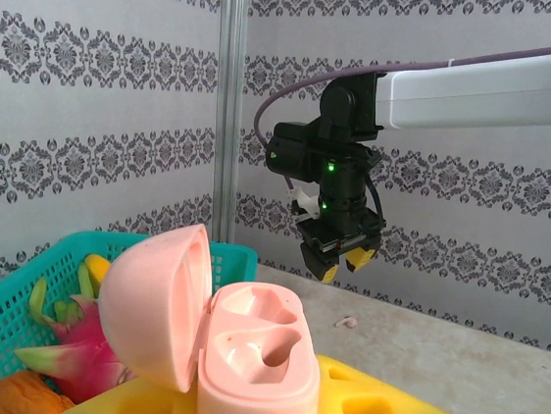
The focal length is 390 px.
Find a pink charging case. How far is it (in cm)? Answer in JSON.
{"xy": [245, 337], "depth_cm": 7.7}
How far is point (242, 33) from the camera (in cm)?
71.1
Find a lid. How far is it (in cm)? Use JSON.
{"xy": [156, 288], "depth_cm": 6.7}
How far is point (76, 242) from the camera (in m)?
0.527
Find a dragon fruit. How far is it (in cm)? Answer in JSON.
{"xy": [82, 365], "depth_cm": 33.1}
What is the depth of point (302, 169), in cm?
47.7
